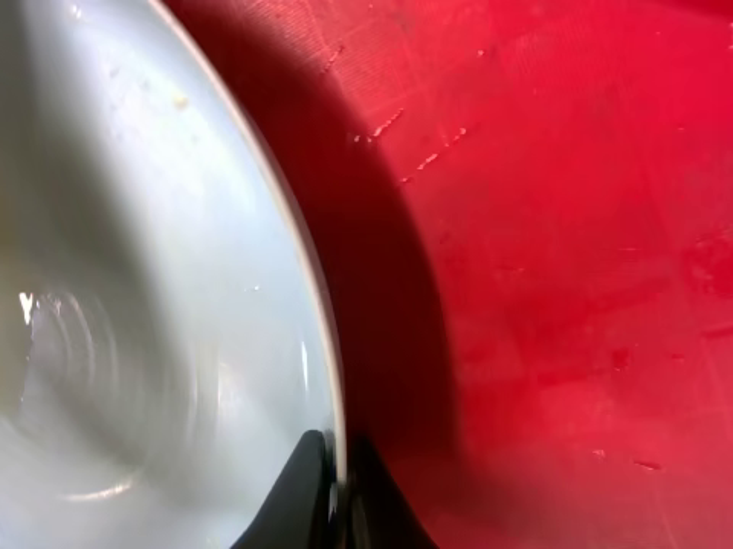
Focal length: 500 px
* **plate (x, y):** [83, 305]
